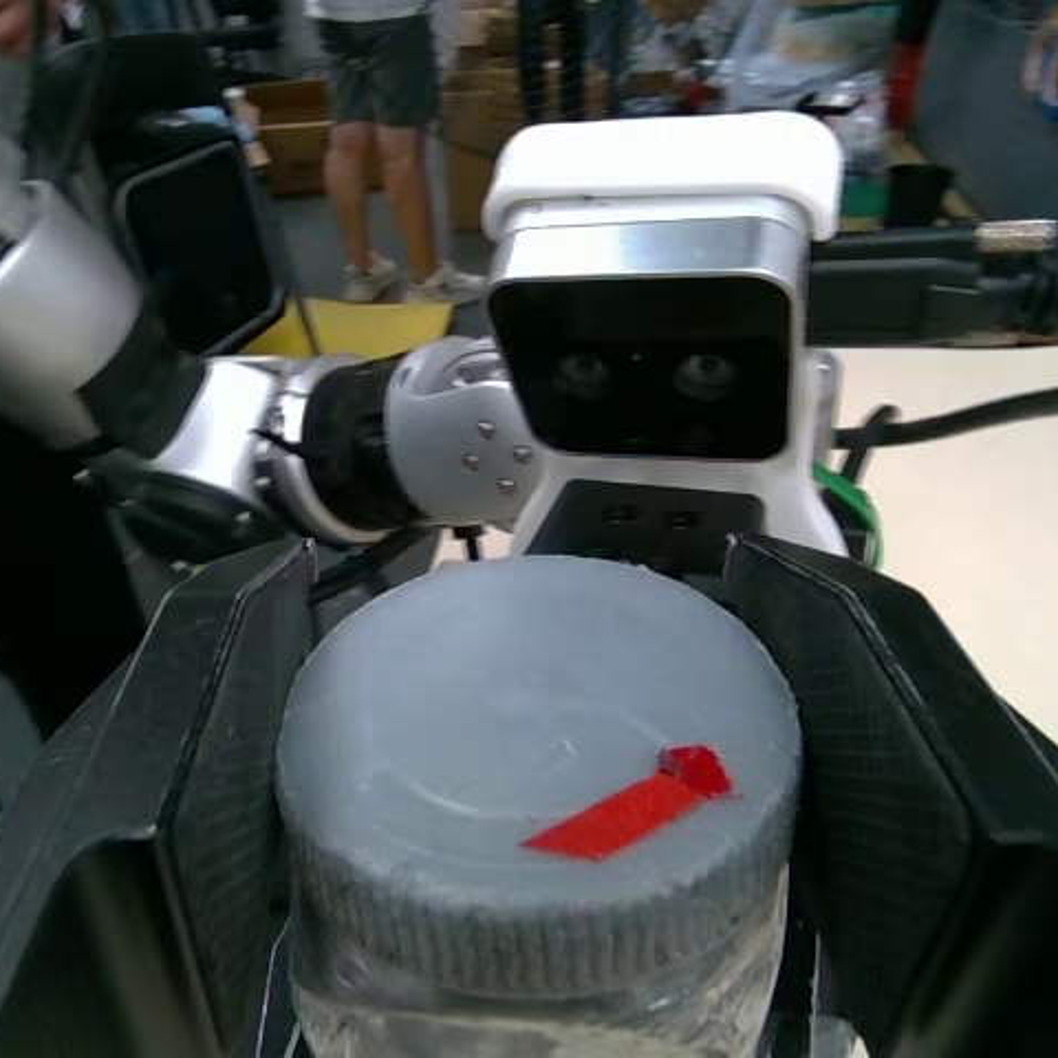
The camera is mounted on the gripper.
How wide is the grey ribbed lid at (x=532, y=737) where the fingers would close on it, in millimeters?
42

